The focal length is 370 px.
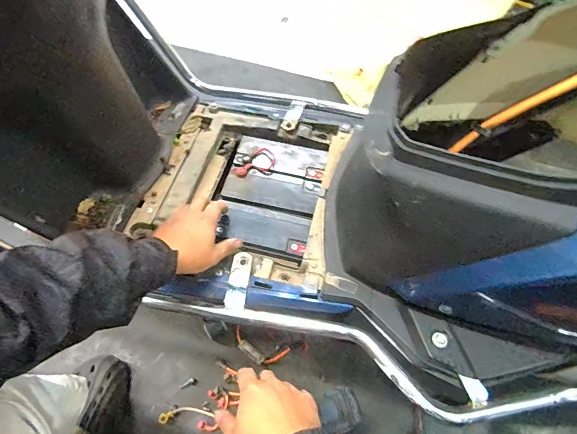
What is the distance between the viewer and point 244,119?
0.73 m

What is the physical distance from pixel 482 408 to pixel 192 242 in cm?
41.8

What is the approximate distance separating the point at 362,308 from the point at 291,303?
0.10 m

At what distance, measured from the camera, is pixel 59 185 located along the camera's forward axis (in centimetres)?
57.1

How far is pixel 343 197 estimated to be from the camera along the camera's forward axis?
0.59 m

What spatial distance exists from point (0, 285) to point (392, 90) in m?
0.48

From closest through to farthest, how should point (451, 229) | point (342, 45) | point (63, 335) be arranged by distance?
1. point (63, 335)
2. point (451, 229)
3. point (342, 45)

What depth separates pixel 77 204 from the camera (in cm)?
60.2

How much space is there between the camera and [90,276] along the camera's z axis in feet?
1.21

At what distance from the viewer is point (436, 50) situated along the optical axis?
1.593 feet

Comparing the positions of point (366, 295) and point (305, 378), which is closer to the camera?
point (366, 295)

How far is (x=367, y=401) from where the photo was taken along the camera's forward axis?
2.635ft

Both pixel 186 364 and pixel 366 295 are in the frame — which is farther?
pixel 186 364

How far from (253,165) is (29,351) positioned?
1.453 feet

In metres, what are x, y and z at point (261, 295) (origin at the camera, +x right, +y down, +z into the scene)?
(-0.040, 0.118, 0.549)

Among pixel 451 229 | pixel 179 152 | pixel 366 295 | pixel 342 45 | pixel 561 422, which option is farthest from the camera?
pixel 342 45

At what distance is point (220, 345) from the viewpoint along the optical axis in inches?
32.59

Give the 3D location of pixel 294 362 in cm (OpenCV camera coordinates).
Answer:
(1.3, 33.2, 83.5)

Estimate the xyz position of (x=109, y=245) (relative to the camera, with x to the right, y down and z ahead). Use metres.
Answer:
(-0.205, 0.033, 0.418)

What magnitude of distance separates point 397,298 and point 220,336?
0.48 m

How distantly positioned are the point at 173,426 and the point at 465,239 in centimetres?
69.7

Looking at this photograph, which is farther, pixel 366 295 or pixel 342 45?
pixel 342 45

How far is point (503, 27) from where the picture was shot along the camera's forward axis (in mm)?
469
